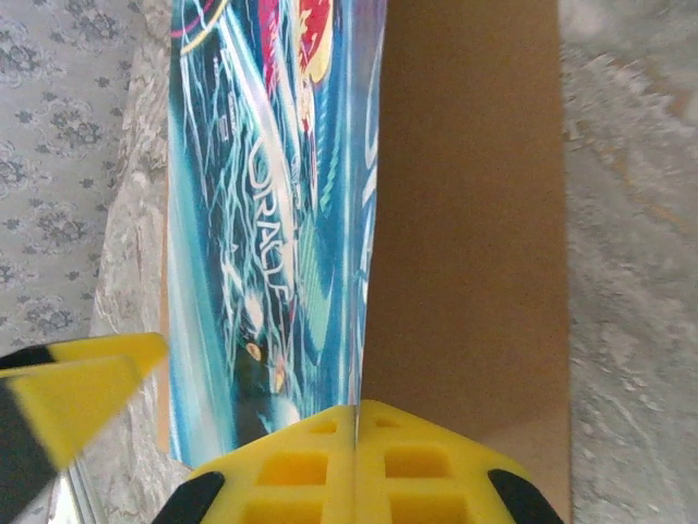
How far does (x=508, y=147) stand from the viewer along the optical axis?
14.0cm

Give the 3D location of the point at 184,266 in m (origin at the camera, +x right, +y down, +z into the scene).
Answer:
(-0.121, 0.003, 0.310)

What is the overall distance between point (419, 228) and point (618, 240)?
68mm

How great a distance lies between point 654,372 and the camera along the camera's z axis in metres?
0.109

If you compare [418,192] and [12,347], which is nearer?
[418,192]

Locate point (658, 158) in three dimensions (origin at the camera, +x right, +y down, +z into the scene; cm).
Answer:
(8.1, -2.7, 11.1)

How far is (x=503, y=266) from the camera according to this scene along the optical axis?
139 mm

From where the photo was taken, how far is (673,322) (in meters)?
0.107

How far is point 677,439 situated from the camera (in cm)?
10.5

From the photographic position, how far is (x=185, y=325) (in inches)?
11.91

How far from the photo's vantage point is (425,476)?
7.3 cm

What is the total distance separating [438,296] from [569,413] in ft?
0.183

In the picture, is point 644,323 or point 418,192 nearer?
point 644,323

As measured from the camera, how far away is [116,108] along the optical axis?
1.577ft

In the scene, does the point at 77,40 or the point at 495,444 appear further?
the point at 77,40

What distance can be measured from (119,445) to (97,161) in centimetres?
31.2

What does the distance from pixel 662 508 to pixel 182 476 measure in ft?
0.949

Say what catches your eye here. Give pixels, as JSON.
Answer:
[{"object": "sheet", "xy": [273, 218]}]
